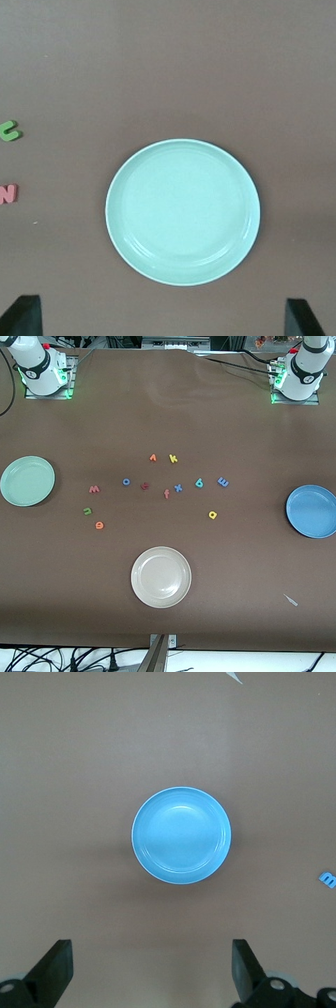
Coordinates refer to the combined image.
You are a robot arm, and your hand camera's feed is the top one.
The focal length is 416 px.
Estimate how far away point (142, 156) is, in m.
0.523
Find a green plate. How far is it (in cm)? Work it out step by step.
Position in the image: (182, 211)
Edge pixels: (105, 212), (260, 212)
Apparent size = 260 - 105 = 155 px
True size ≈ 20.0 cm
Depth = focal length * true size / apparent size = 416 * 20.0 / 155 = 53.7 cm
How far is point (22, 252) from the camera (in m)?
0.574
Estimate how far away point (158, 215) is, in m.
0.551
